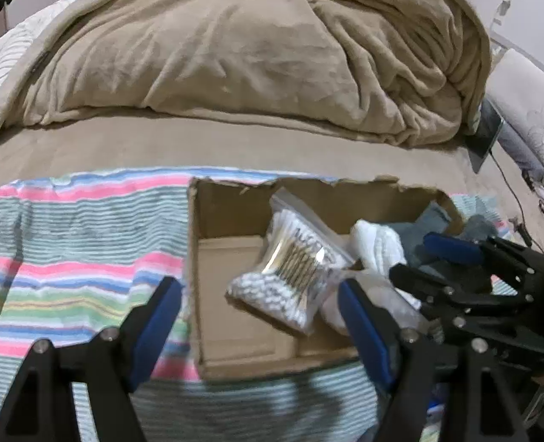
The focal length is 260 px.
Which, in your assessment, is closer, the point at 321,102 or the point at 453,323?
the point at 453,323

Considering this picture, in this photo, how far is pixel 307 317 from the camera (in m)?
0.170

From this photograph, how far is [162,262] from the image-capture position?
19.0cm

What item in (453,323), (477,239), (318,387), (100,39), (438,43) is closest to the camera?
(453,323)

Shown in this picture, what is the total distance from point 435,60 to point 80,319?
0.626 meters

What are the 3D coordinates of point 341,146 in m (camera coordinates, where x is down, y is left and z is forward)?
(-0.120, -0.114, 0.400)

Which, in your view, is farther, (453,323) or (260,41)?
(260,41)

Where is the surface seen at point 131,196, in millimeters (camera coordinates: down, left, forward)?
(-23, 131, 217)

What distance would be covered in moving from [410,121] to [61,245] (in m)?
0.554

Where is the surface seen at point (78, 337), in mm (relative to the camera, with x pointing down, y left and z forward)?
(94, 151, 148)

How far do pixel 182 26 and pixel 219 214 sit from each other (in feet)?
0.989

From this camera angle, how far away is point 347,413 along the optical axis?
0.156 metres

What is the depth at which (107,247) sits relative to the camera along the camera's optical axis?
20.4 centimetres

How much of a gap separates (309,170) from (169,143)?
193mm

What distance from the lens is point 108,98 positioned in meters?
0.307

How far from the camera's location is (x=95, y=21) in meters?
0.275

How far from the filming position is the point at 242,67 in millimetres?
318

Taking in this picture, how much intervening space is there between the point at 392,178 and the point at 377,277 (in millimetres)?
96

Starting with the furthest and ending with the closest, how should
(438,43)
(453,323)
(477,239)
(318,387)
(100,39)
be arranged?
(438,43) → (100,39) → (477,239) → (318,387) → (453,323)

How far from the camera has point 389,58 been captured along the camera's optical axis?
33.9cm

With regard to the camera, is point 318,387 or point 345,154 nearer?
point 318,387

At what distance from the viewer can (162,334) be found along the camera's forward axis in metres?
0.090

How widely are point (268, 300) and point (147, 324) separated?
9.7cm
